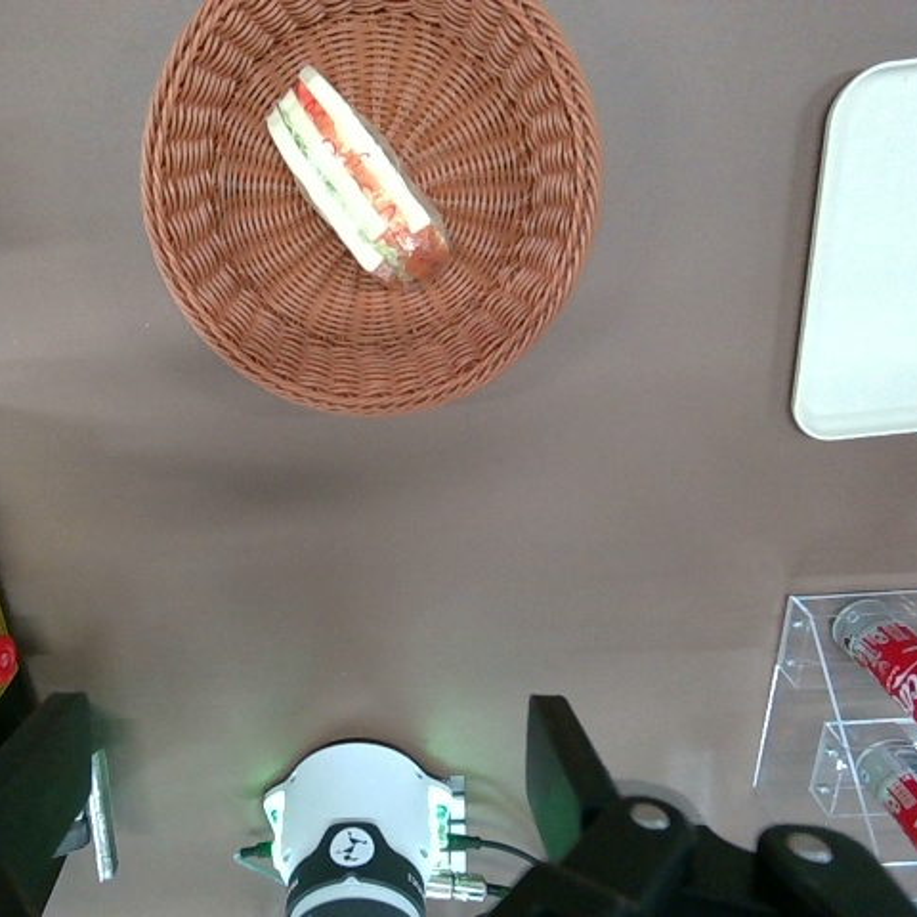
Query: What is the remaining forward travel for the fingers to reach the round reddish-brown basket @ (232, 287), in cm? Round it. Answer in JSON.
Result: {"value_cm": 39}
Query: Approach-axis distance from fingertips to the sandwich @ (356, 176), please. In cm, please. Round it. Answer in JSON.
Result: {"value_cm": 30}
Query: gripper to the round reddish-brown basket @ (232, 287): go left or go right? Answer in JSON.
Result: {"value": "left"}
